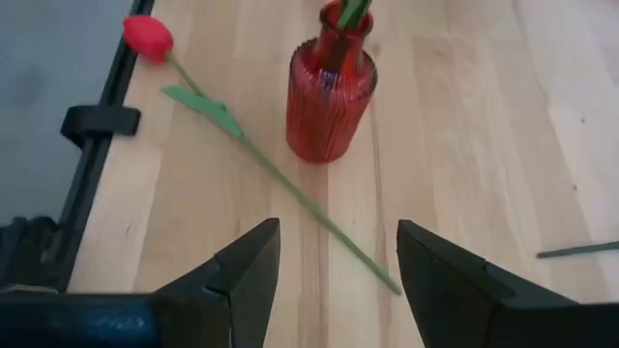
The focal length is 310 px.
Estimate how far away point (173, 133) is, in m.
0.265
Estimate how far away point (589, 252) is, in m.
0.266
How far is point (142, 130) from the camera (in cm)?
26.3
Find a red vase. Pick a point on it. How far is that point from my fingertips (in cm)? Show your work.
Where the fingertips would meet: pixel (339, 228), depth ≈ 10.9 cm
Red vase: pixel (334, 76), depth ≈ 19.3 cm
Ahead = object depth − fingertip depth = 19.3 − 10.9 = 8.4 cm
Right of the fingertips ≈ 0.5 cm
Down from the fingertips ≈ -8.0 cm
Total distance = √(ahead² + right² + down²) = √(8.4² + 0.5² + (-8.0)²) = 11.6 cm
